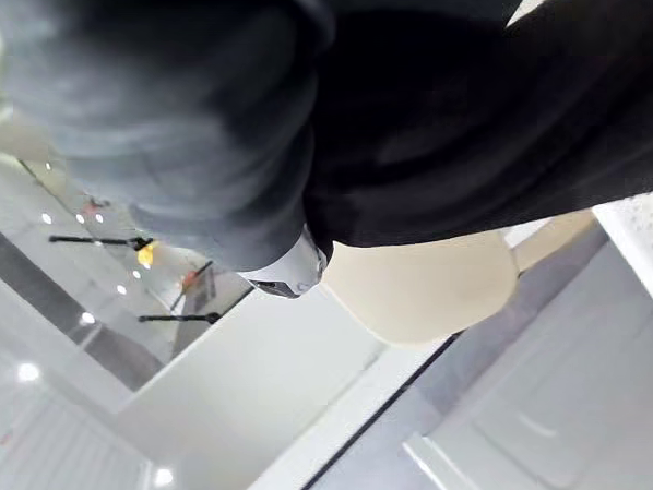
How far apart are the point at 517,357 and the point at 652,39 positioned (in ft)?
1.59

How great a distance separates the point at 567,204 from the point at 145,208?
99mm

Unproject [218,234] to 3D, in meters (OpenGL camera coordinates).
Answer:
(-0.021, 0.002, -0.064)

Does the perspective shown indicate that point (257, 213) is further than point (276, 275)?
No

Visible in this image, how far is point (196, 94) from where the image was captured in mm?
43

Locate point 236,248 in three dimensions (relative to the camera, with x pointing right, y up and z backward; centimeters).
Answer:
(-1.9, -0.1, -7.0)

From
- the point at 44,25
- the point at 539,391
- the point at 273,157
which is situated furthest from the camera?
the point at 539,391

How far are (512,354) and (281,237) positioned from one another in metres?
0.51

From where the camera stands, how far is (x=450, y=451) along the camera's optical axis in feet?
1.37

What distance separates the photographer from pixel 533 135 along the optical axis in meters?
0.08

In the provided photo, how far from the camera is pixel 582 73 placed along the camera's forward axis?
0.244 feet

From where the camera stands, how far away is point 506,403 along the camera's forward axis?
1.396 ft

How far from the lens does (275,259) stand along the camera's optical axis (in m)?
0.08

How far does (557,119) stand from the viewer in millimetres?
76

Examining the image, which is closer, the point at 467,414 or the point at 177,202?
the point at 177,202

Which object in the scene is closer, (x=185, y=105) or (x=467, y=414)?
(x=185, y=105)

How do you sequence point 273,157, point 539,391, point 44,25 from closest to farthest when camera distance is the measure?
point 44,25, point 273,157, point 539,391

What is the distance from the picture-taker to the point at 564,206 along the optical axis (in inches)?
3.50

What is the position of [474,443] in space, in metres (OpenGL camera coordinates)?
(0.185, -0.250, -0.409)

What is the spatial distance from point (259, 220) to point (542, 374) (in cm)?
49.6

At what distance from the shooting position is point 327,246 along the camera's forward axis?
0.10 m

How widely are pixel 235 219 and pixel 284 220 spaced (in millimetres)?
12
